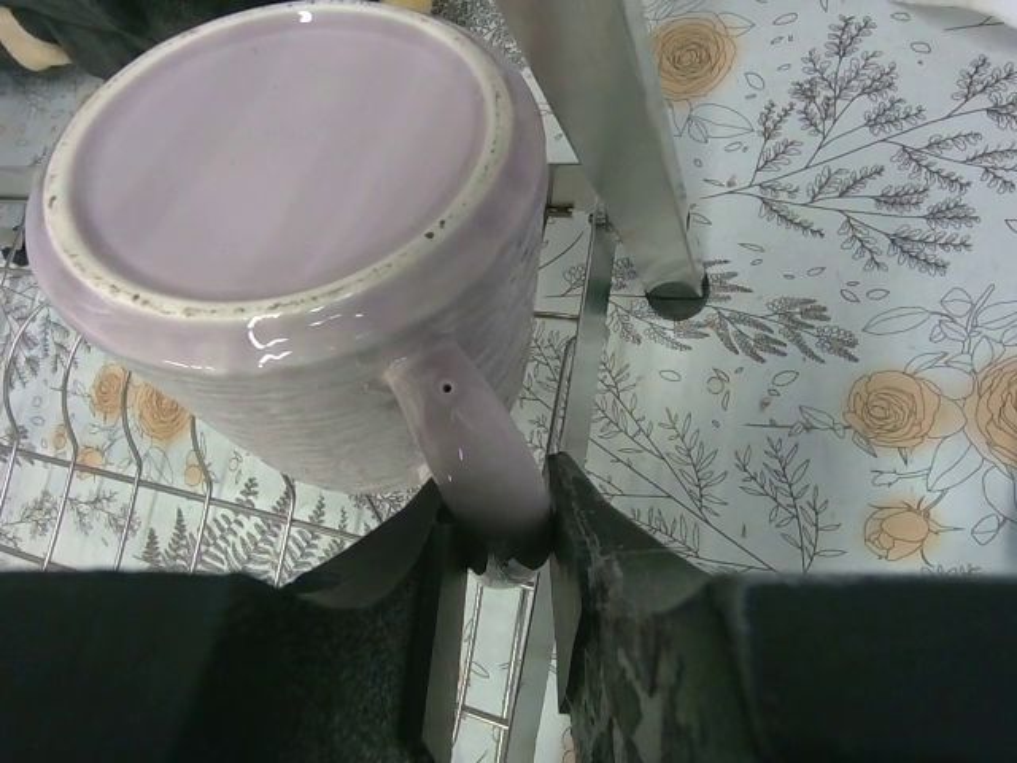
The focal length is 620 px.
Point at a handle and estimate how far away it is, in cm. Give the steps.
Location: (482, 464)
Edge pixels: (424, 350), (517, 536)
Span in pixels = sqrt((517 - 424)**2 + (536 - 350)**2) = 208 px
Real span ~ 3.7 cm
Distance from the camera = focal length * real span / span in pixels = 620 * 3.7 / 208 = 11.0 cm
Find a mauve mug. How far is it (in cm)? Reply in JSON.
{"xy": [288, 215], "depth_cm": 11.1}
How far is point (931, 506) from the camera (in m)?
0.195
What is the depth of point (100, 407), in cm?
32.6
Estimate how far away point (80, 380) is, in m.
0.335
